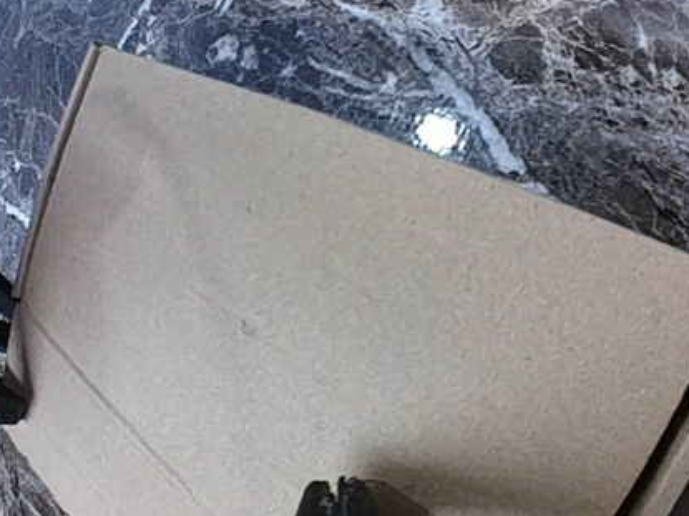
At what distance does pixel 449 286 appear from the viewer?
0.091m

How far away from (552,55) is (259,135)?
79mm

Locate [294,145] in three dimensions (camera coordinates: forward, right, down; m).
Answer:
(0.110, -0.010, -0.022)

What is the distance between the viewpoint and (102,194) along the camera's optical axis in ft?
0.478

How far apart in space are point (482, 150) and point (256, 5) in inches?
4.13

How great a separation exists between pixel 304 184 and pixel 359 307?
0.026 meters

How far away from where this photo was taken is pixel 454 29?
5.93 inches

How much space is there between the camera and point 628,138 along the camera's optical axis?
124 mm

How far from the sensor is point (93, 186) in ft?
0.486

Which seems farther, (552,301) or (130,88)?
(130,88)

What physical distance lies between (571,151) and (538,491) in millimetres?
85

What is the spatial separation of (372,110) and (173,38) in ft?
0.350

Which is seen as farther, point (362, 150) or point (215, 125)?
point (215, 125)

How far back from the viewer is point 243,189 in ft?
0.383

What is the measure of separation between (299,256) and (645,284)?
2.43 inches

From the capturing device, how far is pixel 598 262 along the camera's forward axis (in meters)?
0.078

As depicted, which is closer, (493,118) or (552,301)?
(552,301)

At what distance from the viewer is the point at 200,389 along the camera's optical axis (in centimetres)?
12.0

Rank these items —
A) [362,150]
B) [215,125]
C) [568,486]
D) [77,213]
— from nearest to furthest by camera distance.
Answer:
1. [568,486]
2. [362,150]
3. [215,125]
4. [77,213]

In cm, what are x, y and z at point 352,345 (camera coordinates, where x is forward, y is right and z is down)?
(10.0, 0.1, 1.6)

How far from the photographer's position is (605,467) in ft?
0.247

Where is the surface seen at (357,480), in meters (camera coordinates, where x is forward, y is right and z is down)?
(0.093, 0.002, 0.038)

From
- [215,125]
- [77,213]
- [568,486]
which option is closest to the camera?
[568,486]
